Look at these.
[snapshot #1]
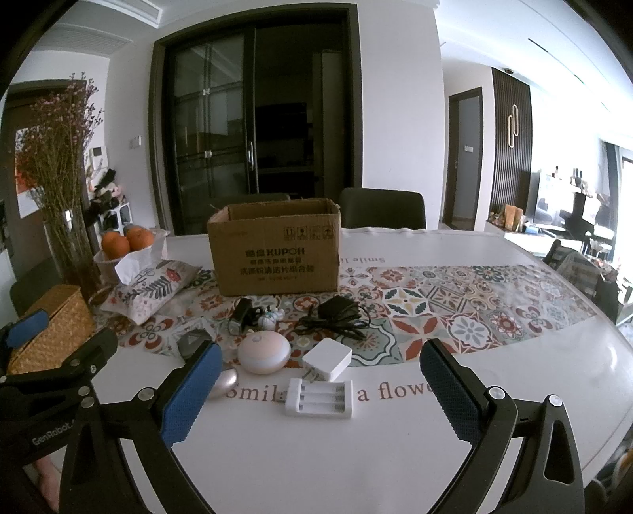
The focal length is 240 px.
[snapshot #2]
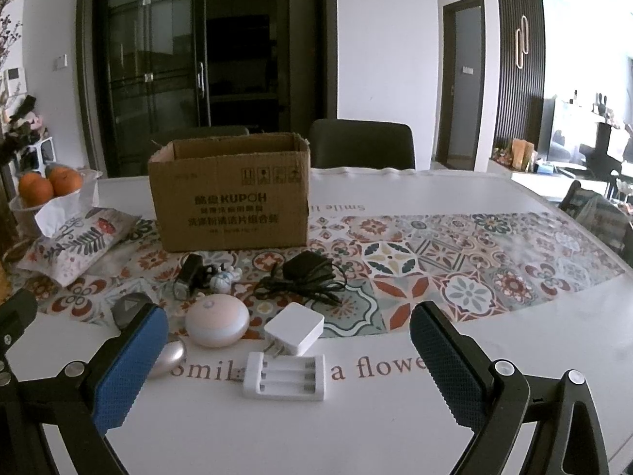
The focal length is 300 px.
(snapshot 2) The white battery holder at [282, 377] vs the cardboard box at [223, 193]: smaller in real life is the white battery holder.
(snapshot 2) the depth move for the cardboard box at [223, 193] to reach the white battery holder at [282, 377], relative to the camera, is closer
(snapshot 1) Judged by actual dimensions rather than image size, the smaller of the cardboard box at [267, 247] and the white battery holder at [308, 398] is the white battery holder.
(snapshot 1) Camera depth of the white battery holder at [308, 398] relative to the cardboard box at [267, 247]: closer.
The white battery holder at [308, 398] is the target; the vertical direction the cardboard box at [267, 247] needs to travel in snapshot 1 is down.
